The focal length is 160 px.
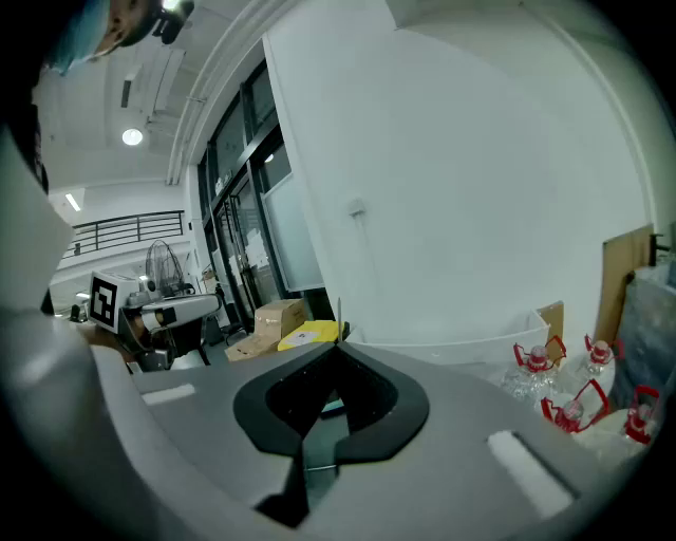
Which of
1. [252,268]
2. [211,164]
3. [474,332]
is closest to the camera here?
[474,332]

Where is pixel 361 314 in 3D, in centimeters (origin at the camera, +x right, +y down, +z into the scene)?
(14.8, 32.0, 102.2)

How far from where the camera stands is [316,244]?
1072 mm

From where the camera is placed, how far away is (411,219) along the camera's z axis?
74.5 centimetres

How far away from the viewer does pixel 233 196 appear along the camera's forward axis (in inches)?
85.19

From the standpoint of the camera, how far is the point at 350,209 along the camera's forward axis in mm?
877

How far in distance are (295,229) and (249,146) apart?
1.361m

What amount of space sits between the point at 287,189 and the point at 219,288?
246.0cm

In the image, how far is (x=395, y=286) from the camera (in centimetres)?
86.5

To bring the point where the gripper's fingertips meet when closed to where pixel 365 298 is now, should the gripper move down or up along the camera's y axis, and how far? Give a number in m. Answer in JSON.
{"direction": "down", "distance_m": 0.151}

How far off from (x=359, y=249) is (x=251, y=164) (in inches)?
76.30

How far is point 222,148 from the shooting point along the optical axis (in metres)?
2.378

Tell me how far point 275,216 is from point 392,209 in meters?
1.476

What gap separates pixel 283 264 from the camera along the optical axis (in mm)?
1885

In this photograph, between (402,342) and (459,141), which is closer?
(459,141)

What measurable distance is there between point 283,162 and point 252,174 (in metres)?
0.478

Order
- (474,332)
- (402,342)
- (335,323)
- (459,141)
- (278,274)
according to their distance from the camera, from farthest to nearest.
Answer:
(278,274) → (335,323) → (402,342) → (474,332) → (459,141)

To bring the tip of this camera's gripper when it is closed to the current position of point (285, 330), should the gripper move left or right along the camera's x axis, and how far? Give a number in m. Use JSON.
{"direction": "left", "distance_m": 0.446}

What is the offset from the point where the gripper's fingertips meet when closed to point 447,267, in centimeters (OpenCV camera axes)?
(54.2, -4.4, 59.5)

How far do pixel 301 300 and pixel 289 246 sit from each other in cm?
65.0

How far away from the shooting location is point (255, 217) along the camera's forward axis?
195.1 centimetres

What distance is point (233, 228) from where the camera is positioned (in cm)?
225.6

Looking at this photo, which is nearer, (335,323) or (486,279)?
(486,279)

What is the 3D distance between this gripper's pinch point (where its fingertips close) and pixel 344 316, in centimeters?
101.9

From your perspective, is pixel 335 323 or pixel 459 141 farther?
pixel 335 323

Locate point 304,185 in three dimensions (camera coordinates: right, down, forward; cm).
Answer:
(-24.0, -55.9, 102.2)

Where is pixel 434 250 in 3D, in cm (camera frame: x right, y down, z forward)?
(47.2, -7.5, 71.9)
